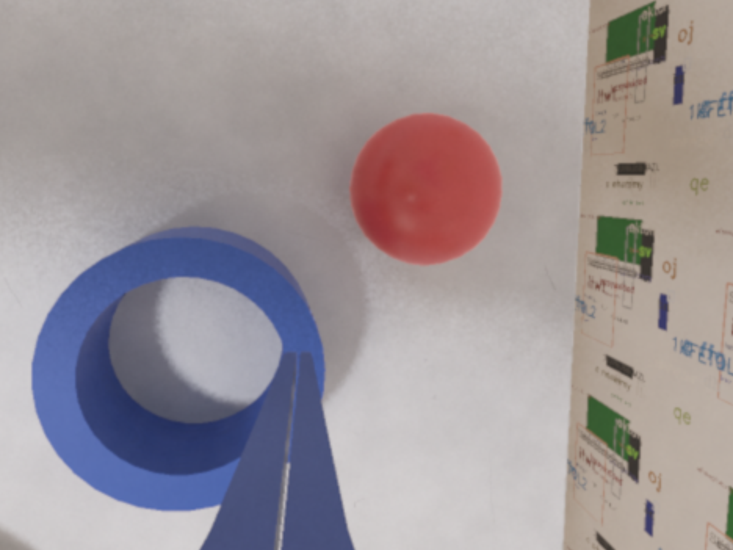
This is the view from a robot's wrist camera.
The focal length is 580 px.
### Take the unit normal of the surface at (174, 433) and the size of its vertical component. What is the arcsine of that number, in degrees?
0°

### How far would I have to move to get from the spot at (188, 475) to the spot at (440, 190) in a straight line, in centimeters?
14.3 cm

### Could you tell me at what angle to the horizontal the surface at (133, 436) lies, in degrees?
90°

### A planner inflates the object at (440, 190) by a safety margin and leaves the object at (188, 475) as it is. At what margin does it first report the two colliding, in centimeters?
3.5 cm

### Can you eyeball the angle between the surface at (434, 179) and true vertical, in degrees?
78°

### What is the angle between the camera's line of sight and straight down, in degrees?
14°

